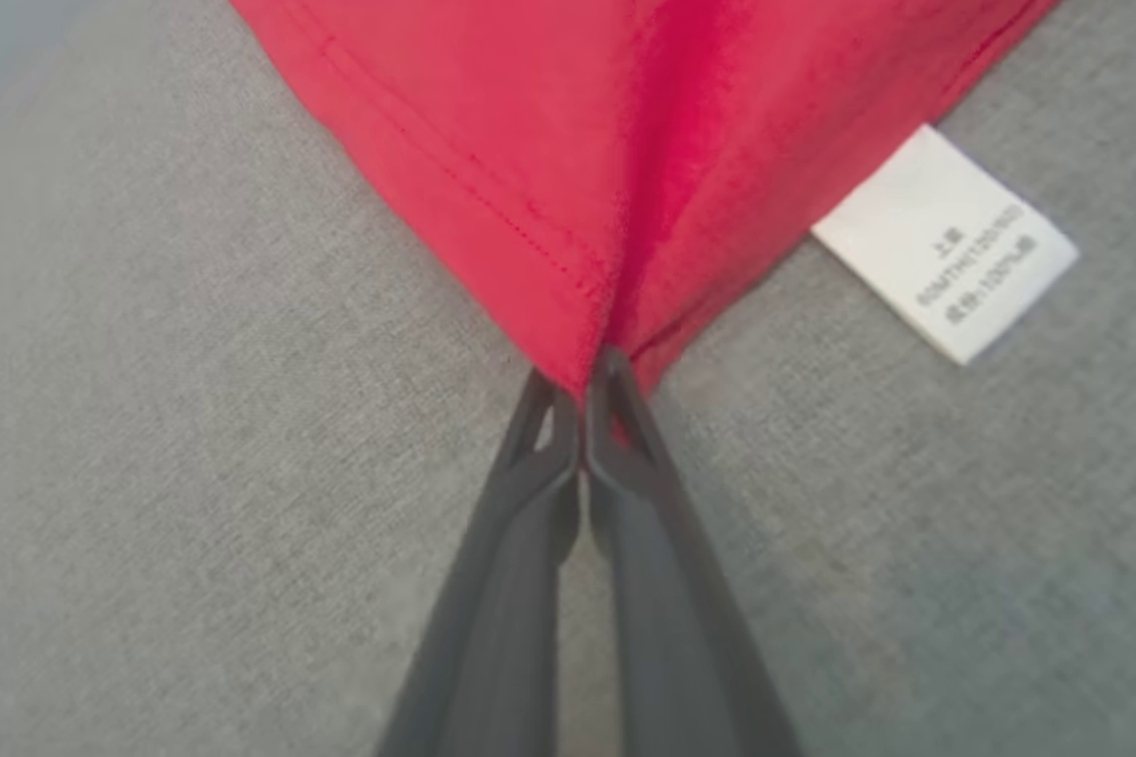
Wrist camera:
If the white care label seen at (x=937, y=236) had to be moved to sit on the centre marker, should it go right or left?
Answer:
left
Taking x to grow rightward, would the offset dx = x_centre - x_object for the white care label seen at (x=937, y=236) be negative or positive?
Answer:
negative
